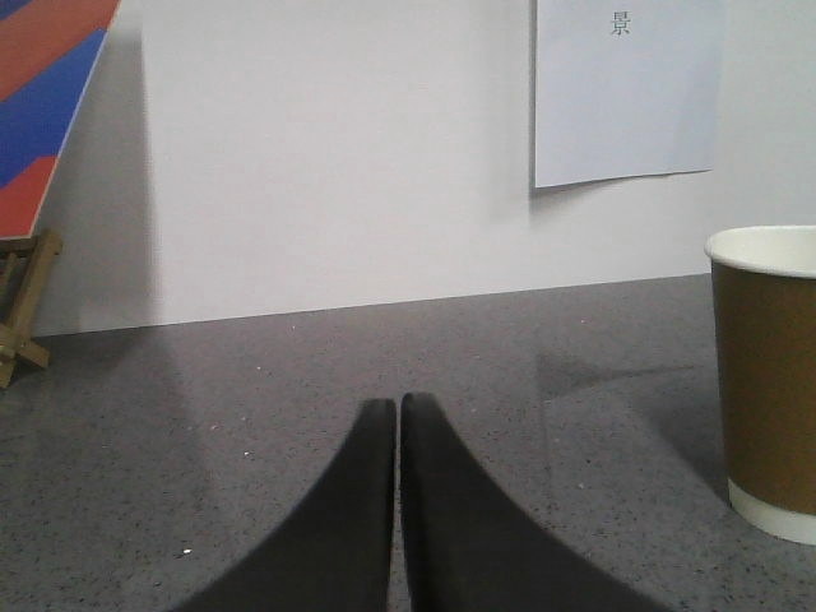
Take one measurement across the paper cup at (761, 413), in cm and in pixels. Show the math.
Actual span ≈ 14.5 cm
Edges: (761, 227), (761, 528)
Span in the image = 528 - 227 = 301 px
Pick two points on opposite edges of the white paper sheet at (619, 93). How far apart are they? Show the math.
Actual span ≈ 17.9 cm
Edges: (536, 93), (717, 93)
Span in the image = 717 - 536 = 181 px
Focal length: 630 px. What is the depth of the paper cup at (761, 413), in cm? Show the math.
Depth = focal length × actual span / span in the image = 630 × 14.5 / 301 = 30.3 cm
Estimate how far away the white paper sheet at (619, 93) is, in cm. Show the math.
Depth = focal length × actual span / span in the image = 630 × 17.9 / 181 = 62.3 cm
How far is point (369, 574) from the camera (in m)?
0.065
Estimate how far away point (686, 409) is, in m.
0.407
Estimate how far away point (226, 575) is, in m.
0.065
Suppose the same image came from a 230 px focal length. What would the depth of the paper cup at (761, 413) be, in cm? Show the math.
Depth = focal length × actual span / span in the image = 230 × 14.5 / 301 = 11.1 cm
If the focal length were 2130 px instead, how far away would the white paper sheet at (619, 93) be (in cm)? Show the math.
Depth = focal length × actual span / span in the image = 2130 × 17.9 / 181 = 210.6 cm
